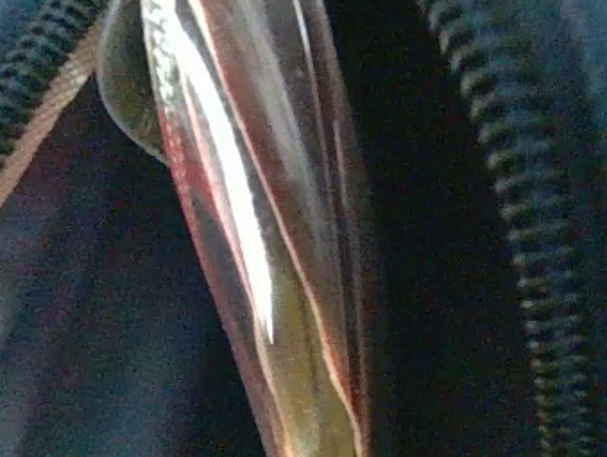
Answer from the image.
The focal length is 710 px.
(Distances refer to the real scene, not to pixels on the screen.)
how far apart the point at x=328, y=355 and the point at x=335, y=420

about 0.7 cm

Straight-line distance, the point at x=323, y=357 to the point at x=335, y=388?

about 0.4 cm

I need the actual distance from the point at x=348, y=418 to the point at x=316, y=379, not the on-screen one.

about 0.6 cm

